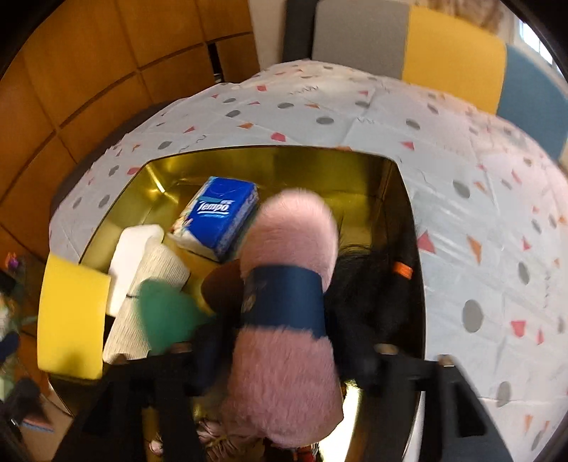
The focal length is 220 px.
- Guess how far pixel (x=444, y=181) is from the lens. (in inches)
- 8.5 inches
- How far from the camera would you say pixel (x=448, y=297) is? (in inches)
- 5.7 inches
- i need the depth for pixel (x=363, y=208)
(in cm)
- 20.0 centimeters
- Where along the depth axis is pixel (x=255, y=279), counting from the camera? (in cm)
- 9.5 centimeters
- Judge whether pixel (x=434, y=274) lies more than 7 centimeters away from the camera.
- yes
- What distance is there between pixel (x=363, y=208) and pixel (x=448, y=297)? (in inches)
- 4.6 inches
